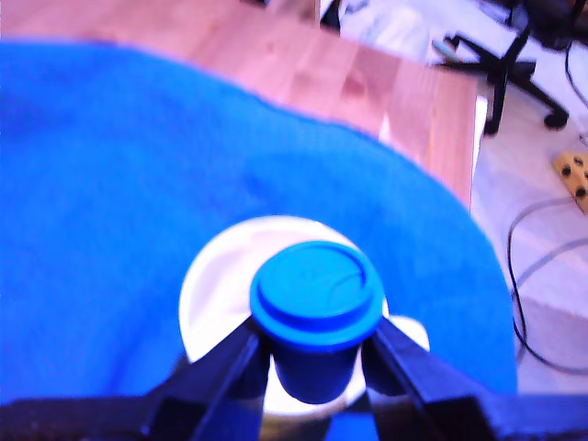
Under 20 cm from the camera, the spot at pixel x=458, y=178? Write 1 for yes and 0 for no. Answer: 0
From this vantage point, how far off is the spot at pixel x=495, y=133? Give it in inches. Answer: Approximately 63.6 in.
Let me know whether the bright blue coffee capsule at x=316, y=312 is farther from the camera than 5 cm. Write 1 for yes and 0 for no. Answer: 1
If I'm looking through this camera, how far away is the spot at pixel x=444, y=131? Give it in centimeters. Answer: It's 37.8 cm away.
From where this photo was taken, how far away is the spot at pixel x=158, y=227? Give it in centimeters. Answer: The spot at pixel x=158, y=227 sits about 25.4 cm away.
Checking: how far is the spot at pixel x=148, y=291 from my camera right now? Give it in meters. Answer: 0.227 m, roughly.
